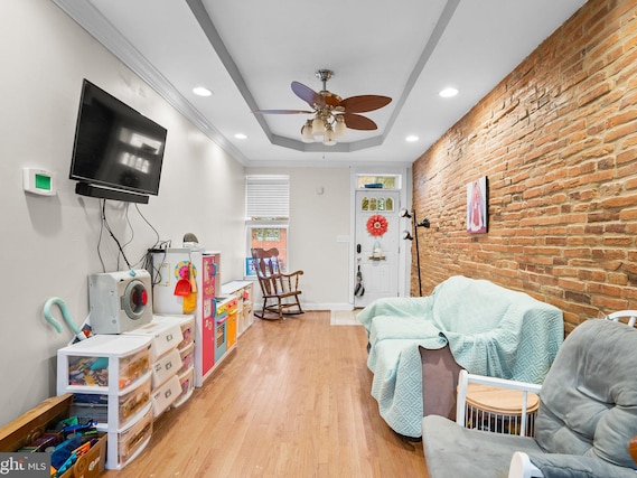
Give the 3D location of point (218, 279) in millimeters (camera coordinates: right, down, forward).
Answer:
(-993, 404, 3209)

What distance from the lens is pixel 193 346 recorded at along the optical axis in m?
2.68

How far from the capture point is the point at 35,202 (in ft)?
5.45

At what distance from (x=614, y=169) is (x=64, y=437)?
3007 mm

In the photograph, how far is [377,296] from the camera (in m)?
5.50

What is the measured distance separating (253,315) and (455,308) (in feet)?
10.4

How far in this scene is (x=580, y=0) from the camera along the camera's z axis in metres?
1.63

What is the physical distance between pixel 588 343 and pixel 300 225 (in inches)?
178

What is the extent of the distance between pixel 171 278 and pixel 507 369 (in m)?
2.55

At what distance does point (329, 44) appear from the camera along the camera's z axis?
2383 millimetres

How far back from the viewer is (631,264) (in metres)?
1.38

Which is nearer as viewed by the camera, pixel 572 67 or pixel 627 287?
pixel 627 287

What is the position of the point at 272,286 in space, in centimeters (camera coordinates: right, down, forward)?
(-73, 76, 513)

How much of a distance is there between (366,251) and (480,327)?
334 centimetres

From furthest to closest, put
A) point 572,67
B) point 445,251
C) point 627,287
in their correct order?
point 445,251, point 572,67, point 627,287

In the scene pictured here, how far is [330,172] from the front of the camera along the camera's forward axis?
5.42 meters

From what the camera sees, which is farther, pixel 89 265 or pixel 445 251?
pixel 445 251

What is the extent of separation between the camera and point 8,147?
153 cm

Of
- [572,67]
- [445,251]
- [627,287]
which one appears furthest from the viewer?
[445,251]

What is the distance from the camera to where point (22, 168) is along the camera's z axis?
5.23 ft

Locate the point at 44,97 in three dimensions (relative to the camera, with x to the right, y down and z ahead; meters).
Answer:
(-1.43, -0.74, 1.71)

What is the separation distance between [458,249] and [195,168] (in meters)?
3.00
